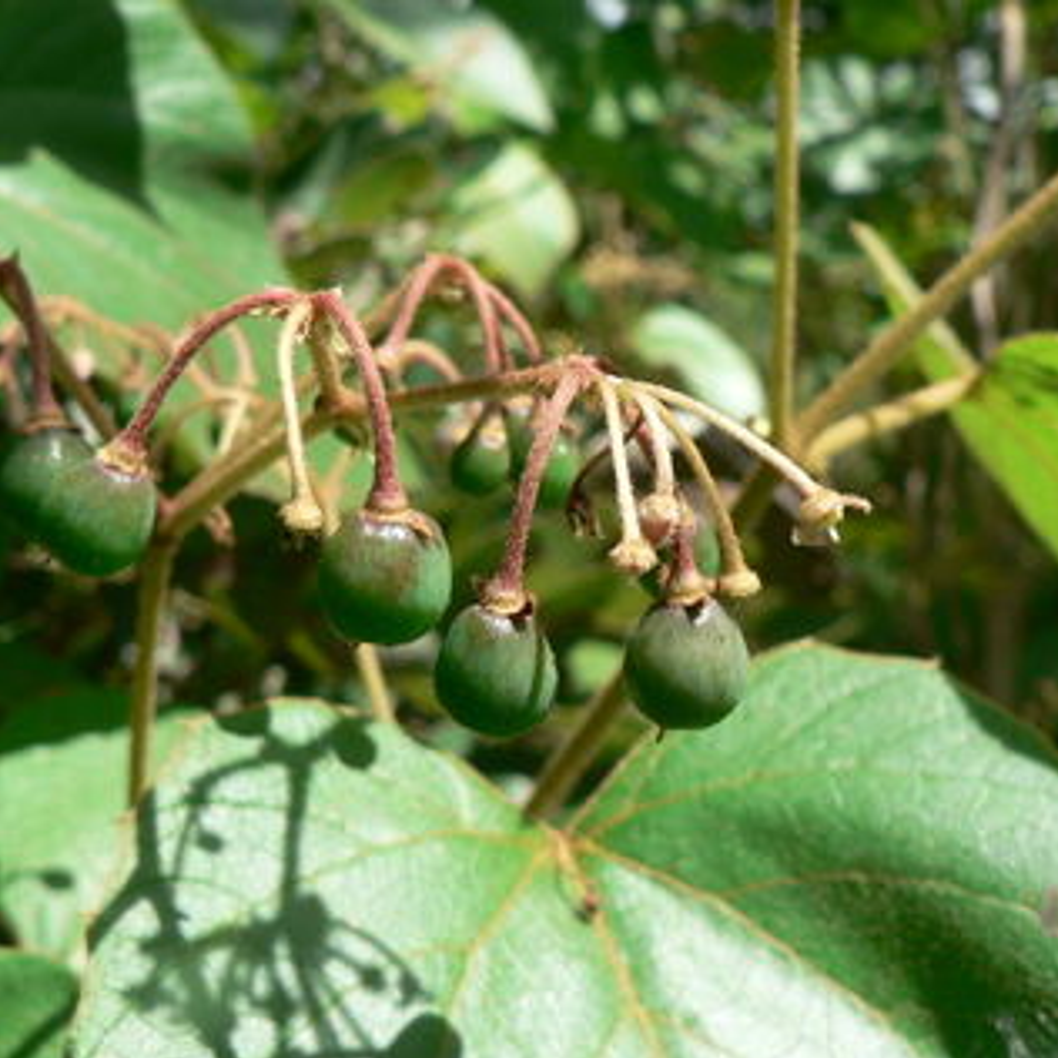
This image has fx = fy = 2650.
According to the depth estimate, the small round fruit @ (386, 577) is 18.5 centimeters from the camera.
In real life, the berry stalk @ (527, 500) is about 1.8 centimeters long.
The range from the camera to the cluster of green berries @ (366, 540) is 18.6 centimeters.
